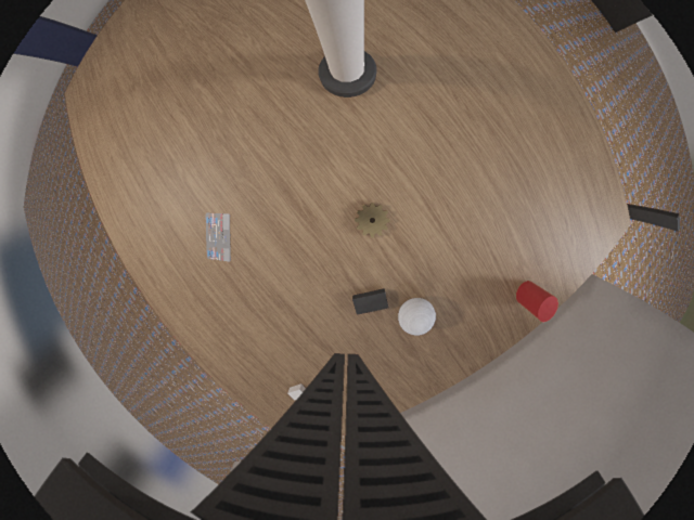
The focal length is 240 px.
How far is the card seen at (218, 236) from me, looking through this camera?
39.5 centimeters.
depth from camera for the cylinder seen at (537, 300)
31.9 centimeters.
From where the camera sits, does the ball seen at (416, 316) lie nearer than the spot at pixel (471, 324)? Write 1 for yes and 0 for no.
1
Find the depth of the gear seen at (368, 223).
36.0 centimeters.
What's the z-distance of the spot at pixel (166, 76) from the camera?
31.0 centimeters.
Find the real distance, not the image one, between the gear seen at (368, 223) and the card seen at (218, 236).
26.4 centimeters.
